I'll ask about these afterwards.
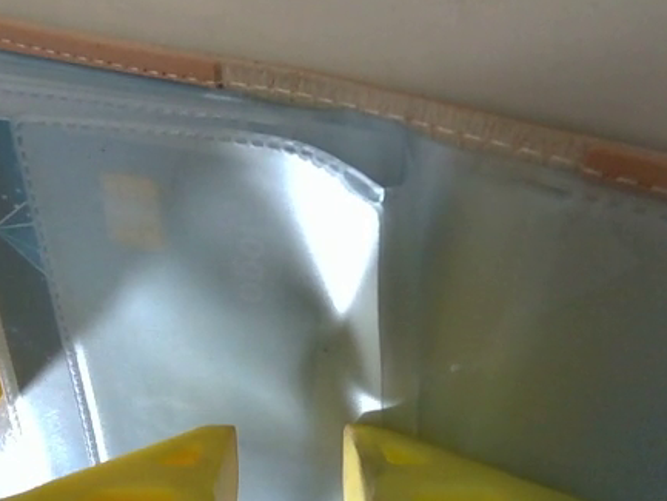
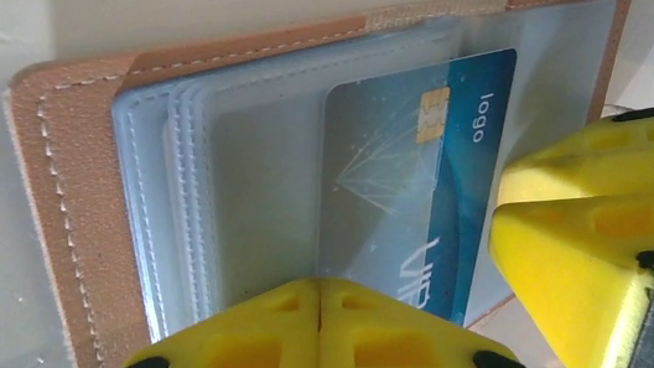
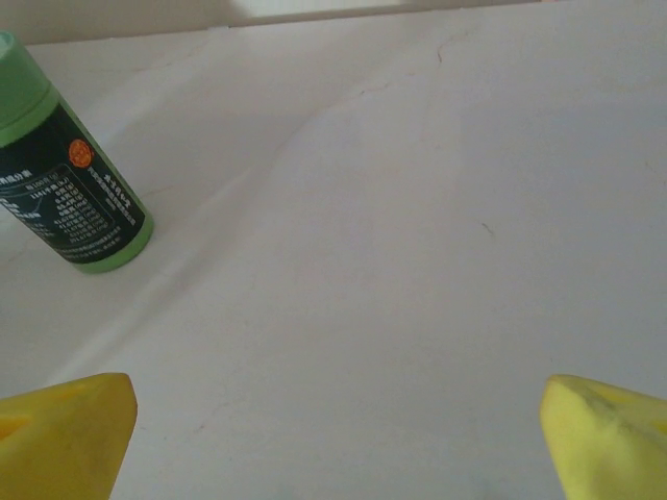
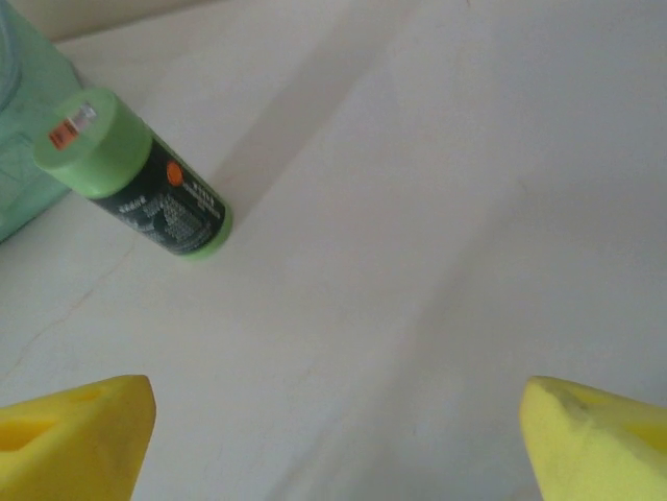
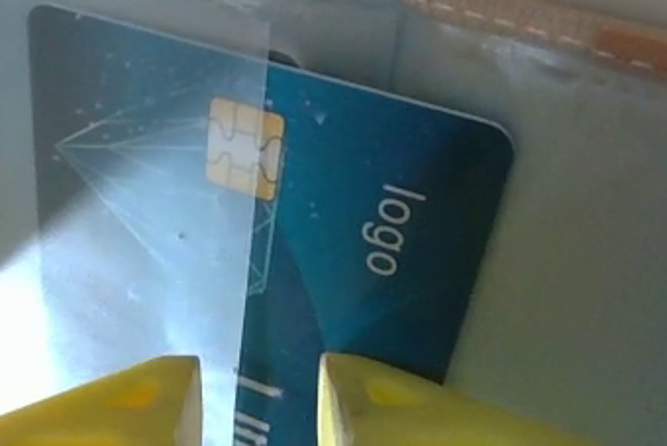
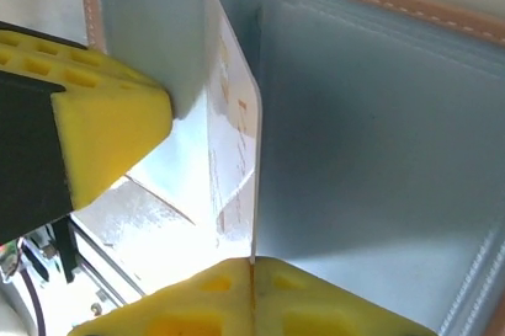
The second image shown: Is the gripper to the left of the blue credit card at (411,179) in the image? Yep
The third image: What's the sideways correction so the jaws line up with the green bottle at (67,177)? Left: 0.121 metres
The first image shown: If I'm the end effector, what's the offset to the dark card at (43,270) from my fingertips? Left: 0.042 metres, up: 0.022 metres, forward: 0.019 metres
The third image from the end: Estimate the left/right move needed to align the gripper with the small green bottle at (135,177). Left: 0.100 metres
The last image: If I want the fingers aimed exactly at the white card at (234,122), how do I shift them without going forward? Left: 0.004 metres, up: 0.023 metres
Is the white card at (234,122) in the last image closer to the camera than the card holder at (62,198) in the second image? Nope
